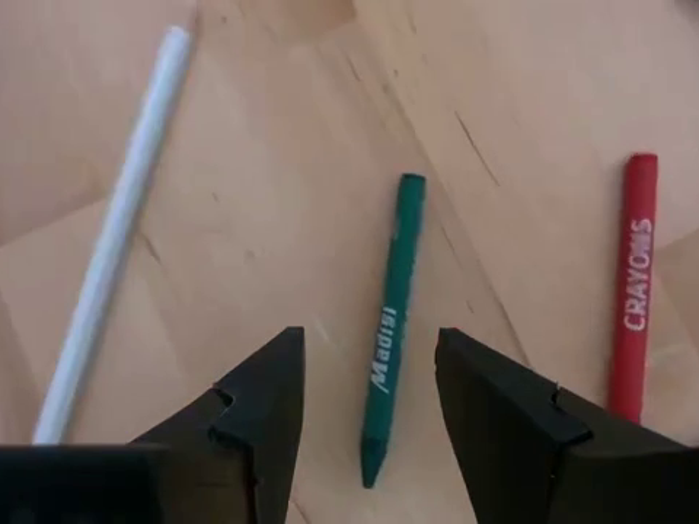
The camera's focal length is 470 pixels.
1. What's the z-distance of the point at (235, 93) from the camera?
Roughly 14.3 centimeters.
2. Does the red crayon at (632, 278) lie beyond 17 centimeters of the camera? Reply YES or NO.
NO.
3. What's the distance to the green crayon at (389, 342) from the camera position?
Estimated at 13.3 centimeters.
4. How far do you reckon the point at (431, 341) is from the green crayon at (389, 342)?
That's roughly 1.4 centimeters.
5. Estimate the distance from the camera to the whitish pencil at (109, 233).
Maybe 13.4 centimeters.
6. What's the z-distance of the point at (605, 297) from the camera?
14.2 centimeters or so.
